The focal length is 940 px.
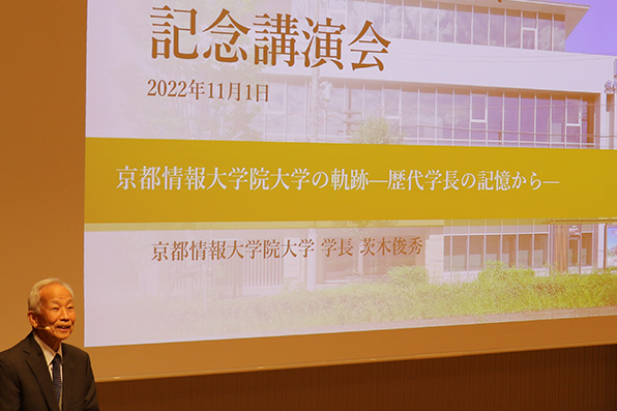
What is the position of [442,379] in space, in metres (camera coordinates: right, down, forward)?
(0.81, 1.05, 5.75)

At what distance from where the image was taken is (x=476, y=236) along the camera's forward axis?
5076 millimetres

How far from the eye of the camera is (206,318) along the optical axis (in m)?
4.48

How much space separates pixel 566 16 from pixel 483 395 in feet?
7.78

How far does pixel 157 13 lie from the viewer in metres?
4.32

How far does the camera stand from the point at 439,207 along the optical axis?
16.3 ft

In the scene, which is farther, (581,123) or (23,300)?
(581,123)

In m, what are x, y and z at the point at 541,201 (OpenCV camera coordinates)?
(1.30, -0.02, 5.23)

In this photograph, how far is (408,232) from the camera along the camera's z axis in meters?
4.89

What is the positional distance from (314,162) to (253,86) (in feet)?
1.58

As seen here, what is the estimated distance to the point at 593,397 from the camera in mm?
6322

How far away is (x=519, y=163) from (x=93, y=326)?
7.99 feet

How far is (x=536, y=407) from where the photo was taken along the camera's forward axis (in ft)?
20.0

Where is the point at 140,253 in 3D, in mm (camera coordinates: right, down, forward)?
(-766, 216, 4330)

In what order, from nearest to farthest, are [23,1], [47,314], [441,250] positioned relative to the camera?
[47,314] → [23,1] → [441,250]

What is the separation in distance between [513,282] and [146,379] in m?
2.03

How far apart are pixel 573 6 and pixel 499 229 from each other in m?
1.34

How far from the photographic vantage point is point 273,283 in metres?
4.61

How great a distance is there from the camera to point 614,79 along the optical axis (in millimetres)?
5416

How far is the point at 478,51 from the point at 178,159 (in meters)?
1.76

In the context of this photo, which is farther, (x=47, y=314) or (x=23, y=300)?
(x=23, y=300)

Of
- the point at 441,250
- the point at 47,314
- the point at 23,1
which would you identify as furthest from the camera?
the point at 441,250

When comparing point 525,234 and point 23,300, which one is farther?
point 525,234
